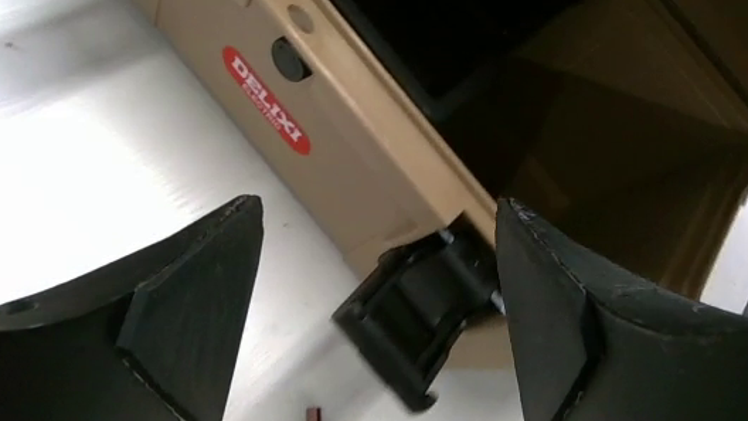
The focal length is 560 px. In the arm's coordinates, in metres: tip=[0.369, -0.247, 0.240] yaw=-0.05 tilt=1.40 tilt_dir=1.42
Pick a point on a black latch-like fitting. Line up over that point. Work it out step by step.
Black latch-like fitting: at (432, 287)
Spot straight below the gripper: (211, 334)
Error right in the picture ~ 0.062 m
Error up in the picture ~ 0.002 m
Picture right, in the arm's axes = (cos(yaw), sin(yaw)) = (cos(-0.05), sin(-0.05)) = (0.999, -0.050)
Picture up, in the arm's axes = (-sin(yaw), cos(yaw)) = (0.050, 0.999)
Move = error right * picture right + error up * picture up = 0.062 * (0.999, -0.050) + 0.002 * (0.050, 0.999) = (0.062, -0.001) m
New position = tip + move = (0.369, -0.247) + (0.062, -0.001) = (0.431, -0.248) m
Length of the move = sqrt(0.062**2 + (-0.001)**2) = 0.062 m
Lined up before moving (within 0.02 m)? 0.062 >= 0.02, so no
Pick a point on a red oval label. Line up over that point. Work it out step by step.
Red oval label: at (257, 91)
Spot straight below the gripper: (211, 334)
Error right in the picture ~ -0.012 m, ignoring height (the point only appears right of the landing spot because of the viewpoint)
Error up in the picture ~ 0.112 m
Picture right, in the arm's axes = (cos(yaw), sin(yaw)) = (cos(-0.05), sin(-0.05)) = (0.999, -0.050)
Picture up, in the arm's axes = (-sin(yaw), cos(yaw)) = (0.050, 0.999)
Move = error right * picture right + error up * picture up = -0.012 * (0.999, -0.050) + 0.112 * (0.050, 0.999) = (-0.006, 0.112) m
New position = tip + move = (0.369, -0.247) + (-0.006, 0.112) = (0.363, -0.135) m
Length of the move = sqrt((-0.006)**2 + 0.112**2) = 0.112 m
Lined up before moving (within 0.02 m)? 0.112 >= 0.02, so no
